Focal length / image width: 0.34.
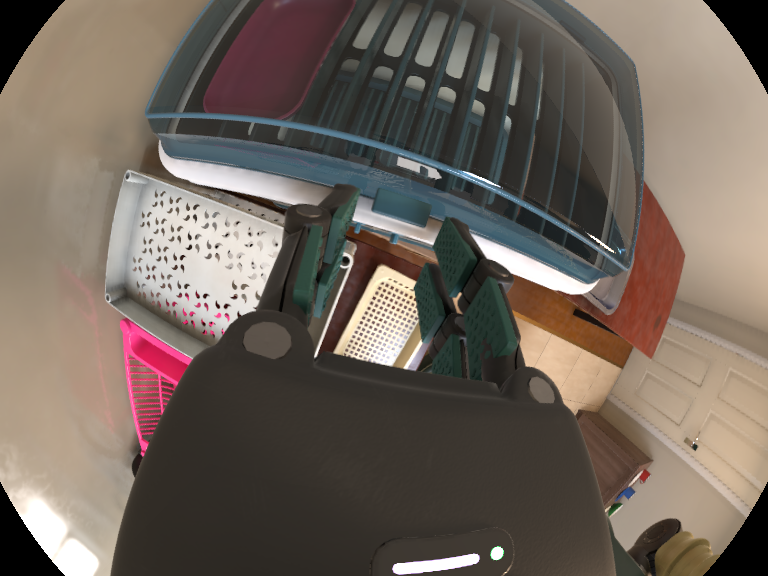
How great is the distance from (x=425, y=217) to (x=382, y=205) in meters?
0.03

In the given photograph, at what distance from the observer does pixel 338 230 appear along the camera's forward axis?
9.0 cm

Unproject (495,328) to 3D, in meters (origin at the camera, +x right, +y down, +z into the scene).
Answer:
(0.031, 0.011, 0.068)

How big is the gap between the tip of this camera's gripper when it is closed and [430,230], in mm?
41

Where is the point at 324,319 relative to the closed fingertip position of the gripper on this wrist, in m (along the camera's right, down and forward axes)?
(-0.074, 0.053, 0.174)

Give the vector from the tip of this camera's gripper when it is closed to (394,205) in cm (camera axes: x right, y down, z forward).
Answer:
(0.3, -2.9, 0.7)

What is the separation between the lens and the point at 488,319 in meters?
0.07

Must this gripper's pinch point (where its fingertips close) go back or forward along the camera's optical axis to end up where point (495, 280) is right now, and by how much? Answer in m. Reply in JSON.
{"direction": "back", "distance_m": 0.042}

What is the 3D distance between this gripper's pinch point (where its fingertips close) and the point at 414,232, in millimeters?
39

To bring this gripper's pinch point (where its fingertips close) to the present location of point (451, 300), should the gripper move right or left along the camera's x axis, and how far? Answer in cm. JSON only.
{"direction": "right", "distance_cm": 3.0}

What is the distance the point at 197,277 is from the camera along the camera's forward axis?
0.28 metres

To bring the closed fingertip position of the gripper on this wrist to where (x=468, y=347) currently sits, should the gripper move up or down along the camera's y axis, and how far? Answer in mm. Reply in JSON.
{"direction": "down", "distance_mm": 35}

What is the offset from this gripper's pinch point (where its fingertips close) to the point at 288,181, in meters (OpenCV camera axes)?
(-0.059, -0.048, 0.009)

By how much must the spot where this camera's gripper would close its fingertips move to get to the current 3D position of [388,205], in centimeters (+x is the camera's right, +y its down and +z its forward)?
(0.0, -2.9, 0.7)

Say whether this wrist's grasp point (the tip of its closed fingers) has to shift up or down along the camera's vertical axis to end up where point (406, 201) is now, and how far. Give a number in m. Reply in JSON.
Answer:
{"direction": "up", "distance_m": 0.032}

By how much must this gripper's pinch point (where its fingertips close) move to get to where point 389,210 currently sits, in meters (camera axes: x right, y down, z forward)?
(0.000, -0.027, 0.007)

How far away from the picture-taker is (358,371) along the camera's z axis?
44 millimetres

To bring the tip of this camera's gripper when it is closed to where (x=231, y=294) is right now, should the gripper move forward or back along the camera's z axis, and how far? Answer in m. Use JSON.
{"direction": "forward", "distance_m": 0.156}
